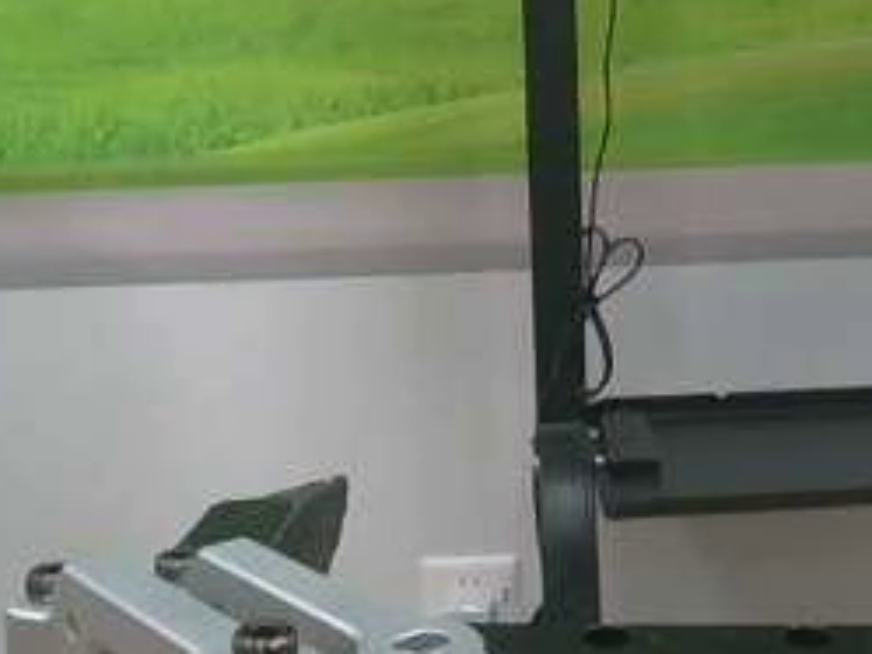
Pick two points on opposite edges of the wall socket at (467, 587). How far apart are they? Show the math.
Actual size ≈ 8.4 cm
Edge pixels: (421, 587), (516, 587)
Size in pixels = 516 - 421 = 95 px
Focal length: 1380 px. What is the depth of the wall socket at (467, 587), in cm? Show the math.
Depth = focal length * actual size / size in pixels = 1380 * 8.4 / 95 = 122.0 cm
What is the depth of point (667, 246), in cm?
120.3
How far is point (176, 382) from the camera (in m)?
1.204
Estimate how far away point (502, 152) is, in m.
1.190
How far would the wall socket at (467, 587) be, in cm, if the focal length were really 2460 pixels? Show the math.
Depth = focal length * actual size / size in pixels = 2460 * 8.4 / 95 = 217.5 cm
